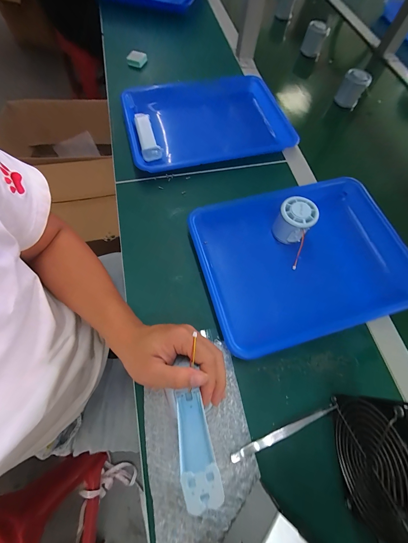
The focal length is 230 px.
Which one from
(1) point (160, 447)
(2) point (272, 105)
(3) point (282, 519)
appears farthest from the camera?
(2) point (272, 105)

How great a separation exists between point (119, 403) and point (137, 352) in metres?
0.230

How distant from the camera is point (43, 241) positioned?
0.331 meters

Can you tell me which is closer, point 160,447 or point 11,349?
point 11,349

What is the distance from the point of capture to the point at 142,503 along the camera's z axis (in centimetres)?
82.8

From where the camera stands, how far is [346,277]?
0.379 meters

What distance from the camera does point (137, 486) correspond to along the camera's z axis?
2.778 feet

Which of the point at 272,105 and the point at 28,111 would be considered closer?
the point at 272,105

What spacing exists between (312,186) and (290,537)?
46.0 cm

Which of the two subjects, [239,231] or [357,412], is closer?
[357,412]

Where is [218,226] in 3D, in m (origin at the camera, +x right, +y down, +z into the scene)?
(0.026, -0.078, 0.407)

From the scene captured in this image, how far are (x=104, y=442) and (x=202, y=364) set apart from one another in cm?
33.1

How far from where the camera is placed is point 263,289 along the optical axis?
1.240ft

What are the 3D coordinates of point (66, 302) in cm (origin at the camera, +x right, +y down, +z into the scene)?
(-19.6, 4.4, 33.3)

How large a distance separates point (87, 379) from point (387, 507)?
0.382 metres

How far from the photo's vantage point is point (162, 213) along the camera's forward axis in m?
0.445

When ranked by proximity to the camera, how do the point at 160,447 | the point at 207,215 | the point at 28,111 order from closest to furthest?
the point at 160,447 < the point at 207,215 < the point at 28,111

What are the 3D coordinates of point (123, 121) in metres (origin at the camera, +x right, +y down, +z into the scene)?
(-0.172, -0.322, 0.499)

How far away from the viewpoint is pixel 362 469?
243 millimetres

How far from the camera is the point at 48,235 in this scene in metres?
0.335

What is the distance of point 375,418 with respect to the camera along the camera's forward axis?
0.763ft

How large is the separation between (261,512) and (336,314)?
0.255 meters

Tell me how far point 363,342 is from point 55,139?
1.498 metres
